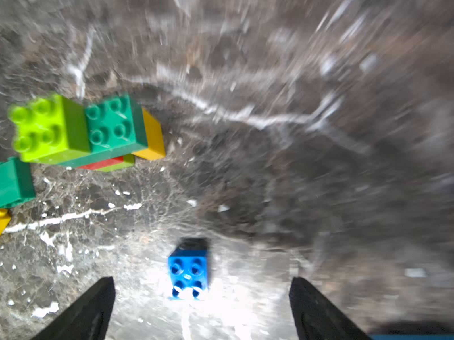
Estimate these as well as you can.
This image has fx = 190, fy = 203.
Query: Under 100 mm from my fingertips to the small blue brick at pixel (188, 270)? (Y/N)
Result: Y.
